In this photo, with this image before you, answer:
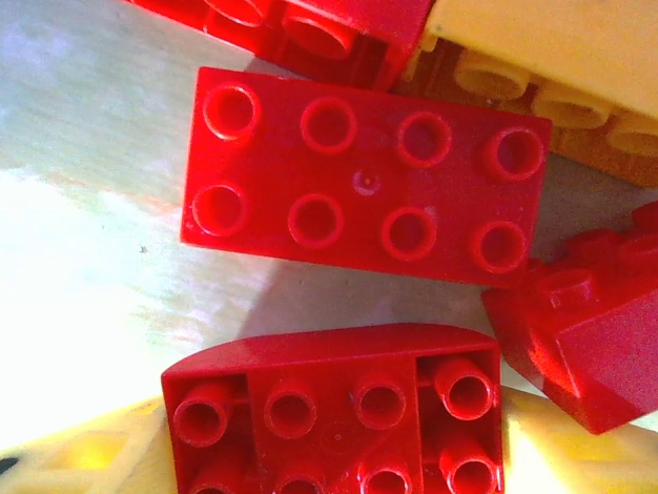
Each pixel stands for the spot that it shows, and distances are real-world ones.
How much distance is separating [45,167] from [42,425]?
6.0 centimetres

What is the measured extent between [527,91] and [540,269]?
35 mm

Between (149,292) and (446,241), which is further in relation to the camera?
(149,292)

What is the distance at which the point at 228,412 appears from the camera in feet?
0.24

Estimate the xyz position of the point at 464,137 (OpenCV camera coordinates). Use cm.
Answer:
(2.3, -1.9, 6.9)

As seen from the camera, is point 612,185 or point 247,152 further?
point 612,185

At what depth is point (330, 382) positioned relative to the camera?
0.07 metres

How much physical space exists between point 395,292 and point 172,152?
5.9 centimetres

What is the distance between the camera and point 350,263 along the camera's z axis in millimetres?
72

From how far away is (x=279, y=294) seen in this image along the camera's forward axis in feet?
0.31

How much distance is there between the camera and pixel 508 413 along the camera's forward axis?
7.5 centimetres

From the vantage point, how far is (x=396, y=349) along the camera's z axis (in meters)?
0.07

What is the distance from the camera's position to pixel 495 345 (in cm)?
7.3

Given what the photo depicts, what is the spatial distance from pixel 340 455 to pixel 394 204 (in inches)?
1.73

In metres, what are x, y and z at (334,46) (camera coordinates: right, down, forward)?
(0.001, -0.034, 0.070)

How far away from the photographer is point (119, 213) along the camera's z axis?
9.1cm

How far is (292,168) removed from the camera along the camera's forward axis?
0.07 m

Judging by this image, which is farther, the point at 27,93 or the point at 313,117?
the point at 27,93

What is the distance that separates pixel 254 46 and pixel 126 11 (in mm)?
29

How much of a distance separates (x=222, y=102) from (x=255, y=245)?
0.03 m

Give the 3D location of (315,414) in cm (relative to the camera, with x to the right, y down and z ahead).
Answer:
(-0.2, 2.7, 6.6)
